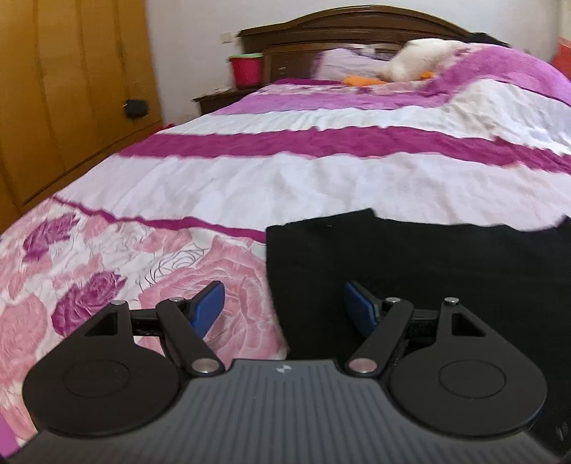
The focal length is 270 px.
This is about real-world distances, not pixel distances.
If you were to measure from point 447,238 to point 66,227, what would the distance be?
48.4 centimetres

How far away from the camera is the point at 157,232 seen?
0.263 meters

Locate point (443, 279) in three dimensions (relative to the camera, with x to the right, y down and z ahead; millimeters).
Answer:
(114, 41, 166)

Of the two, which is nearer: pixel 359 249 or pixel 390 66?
pixel 359 249

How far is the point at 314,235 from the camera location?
0.218 m

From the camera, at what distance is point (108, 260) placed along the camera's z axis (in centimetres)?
23.2

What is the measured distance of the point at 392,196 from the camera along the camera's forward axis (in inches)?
10.88

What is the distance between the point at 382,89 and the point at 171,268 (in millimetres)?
1219

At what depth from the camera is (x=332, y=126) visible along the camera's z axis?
0.558 metres

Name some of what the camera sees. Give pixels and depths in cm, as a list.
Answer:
- black garment [428, 271]: 17.4 cm

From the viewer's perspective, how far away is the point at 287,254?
0.201 m

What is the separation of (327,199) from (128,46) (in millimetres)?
2448

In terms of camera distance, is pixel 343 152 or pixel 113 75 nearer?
pixel 343 152

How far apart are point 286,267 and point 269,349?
0.062 meters

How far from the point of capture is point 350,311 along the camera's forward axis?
13.3cm

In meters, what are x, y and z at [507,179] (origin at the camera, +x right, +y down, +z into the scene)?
(0.312, -0.062, 0.274)

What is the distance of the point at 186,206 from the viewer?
303 mm

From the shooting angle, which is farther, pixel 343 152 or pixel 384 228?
pixel 343 152
